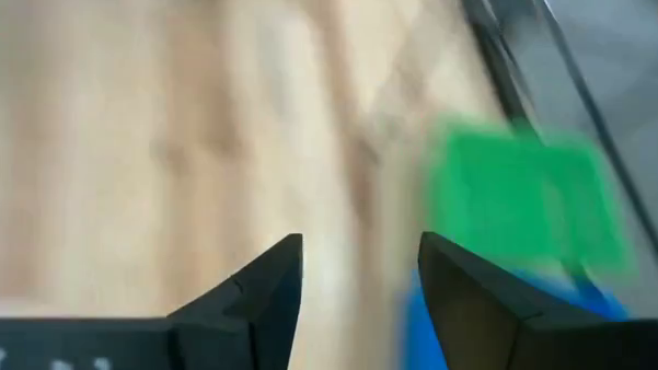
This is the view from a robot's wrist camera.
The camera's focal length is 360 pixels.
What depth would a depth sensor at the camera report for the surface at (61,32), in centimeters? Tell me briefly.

Roughly 35.2 centimeters from the viewpoint.

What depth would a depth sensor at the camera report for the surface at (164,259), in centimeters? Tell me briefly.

Roughly 30.4 centimeters from the viewpoint.

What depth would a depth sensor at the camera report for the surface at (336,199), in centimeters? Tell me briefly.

Roughly 36.4 centimeters from the viewpoint.

